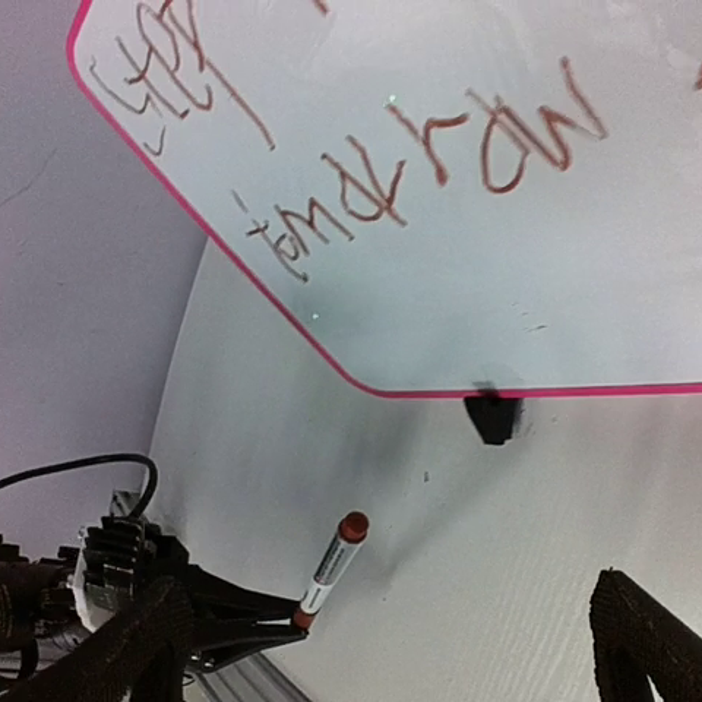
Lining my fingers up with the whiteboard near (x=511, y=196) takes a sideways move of 38 mm to the right.
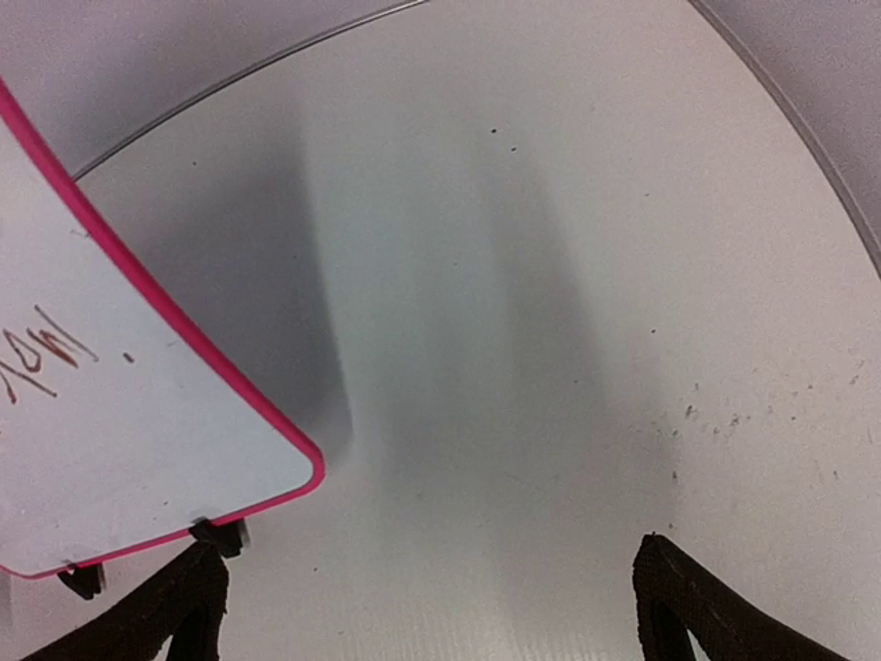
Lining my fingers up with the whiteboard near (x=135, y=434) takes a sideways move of 134 mm to the left.
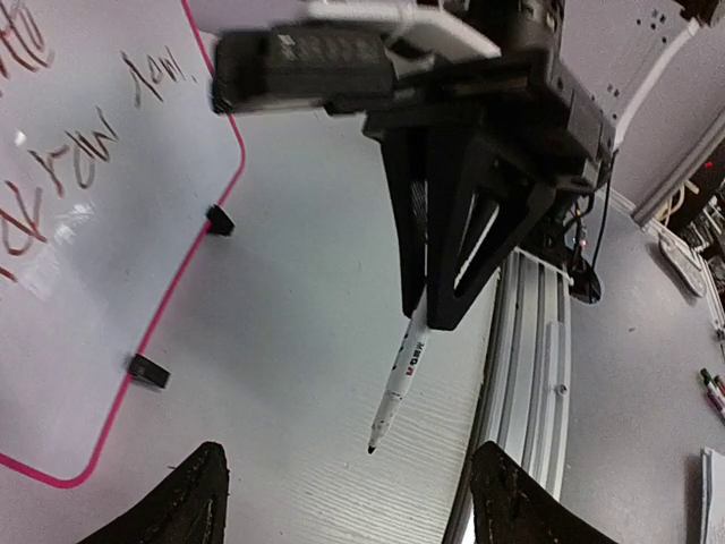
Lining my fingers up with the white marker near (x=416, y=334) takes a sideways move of 26 mm to the right.
